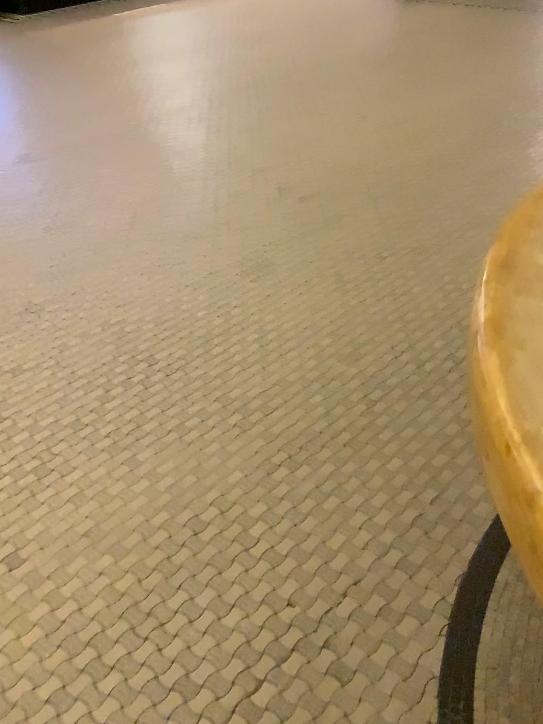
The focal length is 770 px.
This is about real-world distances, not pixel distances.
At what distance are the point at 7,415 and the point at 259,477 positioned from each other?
2.47ft

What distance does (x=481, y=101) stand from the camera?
425cm

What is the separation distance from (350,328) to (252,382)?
1.31 ft

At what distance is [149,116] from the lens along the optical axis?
4.32 meters

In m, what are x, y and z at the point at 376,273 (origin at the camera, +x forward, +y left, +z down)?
(2.68, -0.37, -0.31)

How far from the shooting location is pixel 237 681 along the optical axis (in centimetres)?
144

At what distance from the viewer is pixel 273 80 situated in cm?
480

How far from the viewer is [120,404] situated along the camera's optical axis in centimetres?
215

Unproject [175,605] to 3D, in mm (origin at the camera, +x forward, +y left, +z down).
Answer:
(1587, 191, 485)

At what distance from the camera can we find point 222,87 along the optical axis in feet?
15.5

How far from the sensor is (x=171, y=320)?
2.49 m

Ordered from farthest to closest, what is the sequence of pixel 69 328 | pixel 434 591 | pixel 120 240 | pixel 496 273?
pixel 120 240 → pixel 69 328 → pixel 434 591 → pixel 496 273

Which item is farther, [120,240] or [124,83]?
[124,83]

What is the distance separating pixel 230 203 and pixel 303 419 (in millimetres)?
1481

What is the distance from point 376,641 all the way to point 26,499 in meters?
0.89

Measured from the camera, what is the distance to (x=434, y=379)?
2.15 metres

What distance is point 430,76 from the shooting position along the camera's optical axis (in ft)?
15.5

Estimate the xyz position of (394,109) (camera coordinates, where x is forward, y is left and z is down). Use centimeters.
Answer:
(421, -68, -141)

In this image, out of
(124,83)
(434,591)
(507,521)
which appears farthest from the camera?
(124,83)

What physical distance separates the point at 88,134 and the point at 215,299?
6.53 feet

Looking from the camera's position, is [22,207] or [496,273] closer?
[496,273]

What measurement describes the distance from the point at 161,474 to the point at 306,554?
0.44 metres

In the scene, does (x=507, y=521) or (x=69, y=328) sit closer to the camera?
(x=507, y=521)
